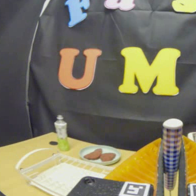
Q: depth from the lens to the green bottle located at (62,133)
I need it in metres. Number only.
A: 0.782
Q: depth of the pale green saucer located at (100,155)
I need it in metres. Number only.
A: 0.751
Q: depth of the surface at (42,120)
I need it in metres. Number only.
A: 1.156
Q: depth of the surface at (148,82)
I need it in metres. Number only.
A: 0.861
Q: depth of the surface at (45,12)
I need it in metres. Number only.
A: 1.120
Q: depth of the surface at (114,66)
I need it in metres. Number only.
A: 0.936
